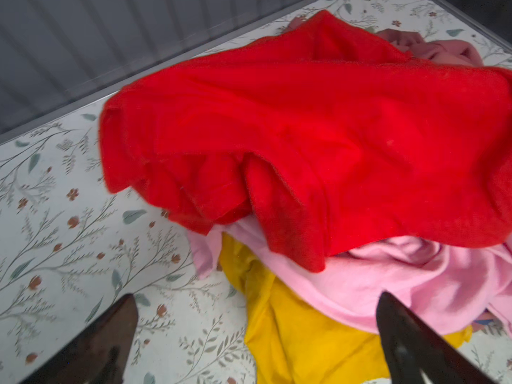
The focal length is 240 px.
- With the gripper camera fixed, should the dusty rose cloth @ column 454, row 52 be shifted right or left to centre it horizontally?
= left
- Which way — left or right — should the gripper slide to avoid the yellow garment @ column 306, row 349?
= left
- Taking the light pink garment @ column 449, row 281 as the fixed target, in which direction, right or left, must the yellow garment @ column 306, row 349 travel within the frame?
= right
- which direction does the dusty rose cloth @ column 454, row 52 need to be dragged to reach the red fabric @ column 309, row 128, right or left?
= left
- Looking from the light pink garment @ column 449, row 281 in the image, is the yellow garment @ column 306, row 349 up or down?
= down
